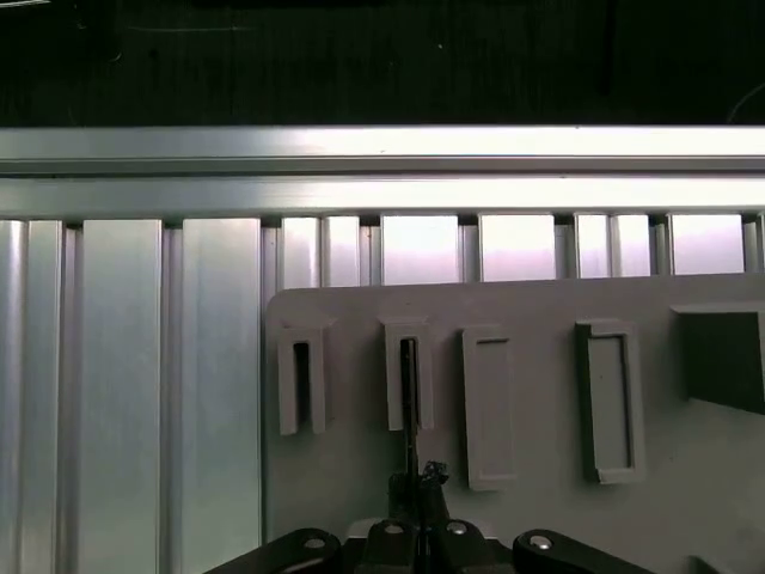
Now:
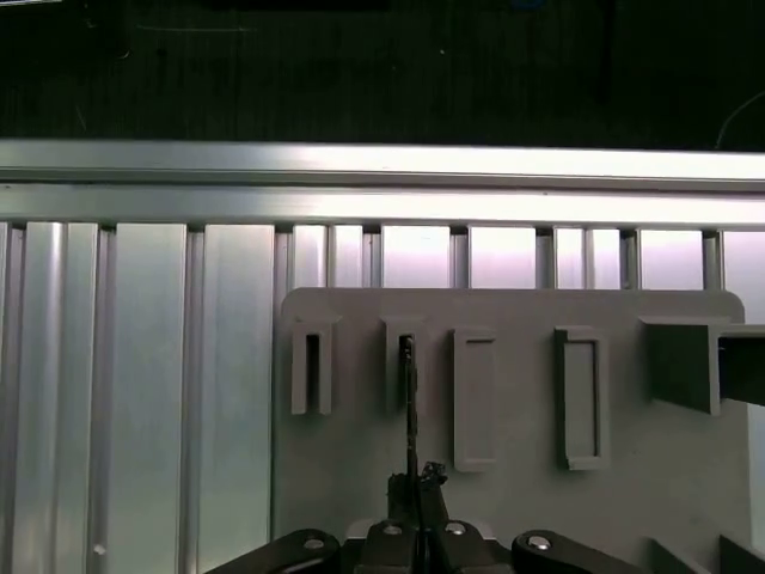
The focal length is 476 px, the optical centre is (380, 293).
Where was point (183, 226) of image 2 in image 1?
[158, 222]
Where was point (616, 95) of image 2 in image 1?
[619, 85]
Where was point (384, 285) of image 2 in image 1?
[384, 282]
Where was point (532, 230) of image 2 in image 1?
[550, 217]
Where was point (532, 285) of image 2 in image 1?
[551, 276]
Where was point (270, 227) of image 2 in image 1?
[256, 221]
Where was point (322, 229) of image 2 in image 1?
[314, 221]
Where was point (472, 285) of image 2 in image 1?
[484, 278]
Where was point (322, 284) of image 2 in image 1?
[315, 282]
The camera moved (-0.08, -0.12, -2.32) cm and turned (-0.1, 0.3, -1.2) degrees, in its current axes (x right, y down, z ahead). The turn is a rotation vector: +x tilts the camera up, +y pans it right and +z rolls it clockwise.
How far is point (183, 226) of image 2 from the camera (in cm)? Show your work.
Match in image 1: (158, 222)
Lens distortion: small
Corrected for the turn = (158, 222) rotated by (0.1, -0.3, 1.2) degrees = (156, 216)
Disparity in x = 156 − 183 = -27 px
Pixels from centre = 156 − 380 = -224 px
Depth = (focal length × move right − pixels from centre × move ahead) ÷ disparity = (476 × (-0.08) − (-224) × (-2.32)) ÷ (-27) = (-38.08 − 519.68) ÷ (-27) = -557.76 ÷ (-27) = 20.7 cm
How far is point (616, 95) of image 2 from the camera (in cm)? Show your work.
Match in image 1: (619, 85)
Lens distortion: small
Corrected for the turn = (619, 85) rotated by (0.1, -0.3, 1.2) degrees = (620, 90)
Disparity in y = 90 − 95 = -5 px, too small to triangulate
Depth ≈ 105.6 cm
